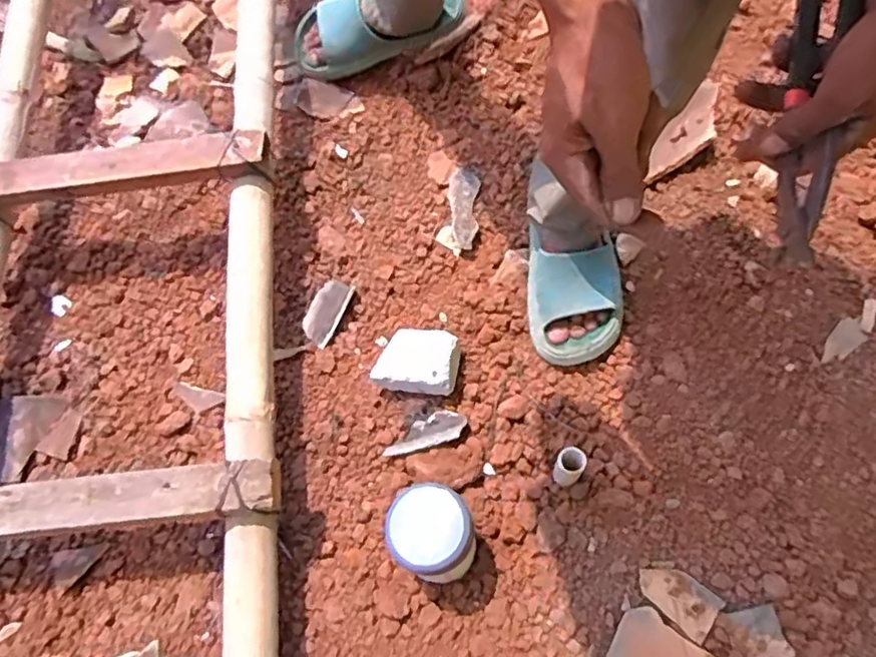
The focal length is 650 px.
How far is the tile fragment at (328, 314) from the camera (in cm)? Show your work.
Edge pixels: (340, 281), (312, 342)
True size ≈ 9.8 cm
Apparent size = √((340 - 312)² + (342 - 281)²) = 67 px
Depth = focal length · true size / apparent size = 650 · 9.8 / 67 = 95.1 cm
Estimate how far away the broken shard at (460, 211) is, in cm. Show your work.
Edge pixels: (471, 171), (452, 253)
True size ≈ 13.1 cm
Apparent size = √((471 - 452)² + (253 - 171)²) = 84 px
Depth = focal length · true size / apparent size = 650 · 13.1 / 84 = 101.4 cm
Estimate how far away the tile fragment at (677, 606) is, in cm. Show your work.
Edge pixels: (639, 570), (713, 625)
True size ≈ 10.8 cm
Apparent size = √((713 - 639)² + (625 - 570)²) = 92 px
Depth = focal length · true size / apparent size = 650 · 10.8 / 92 = 76.3 cm
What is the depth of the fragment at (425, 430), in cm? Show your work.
Edge pixels: (383, 451), (467, 424)
True size ≈ 11.7 cm
Apparent size = √((467 - 383)² + (451 - 424)²) = 88 px
Depth = focal length · true size / apparent size = 650 · 11.7 / 88 = 86.4 cm
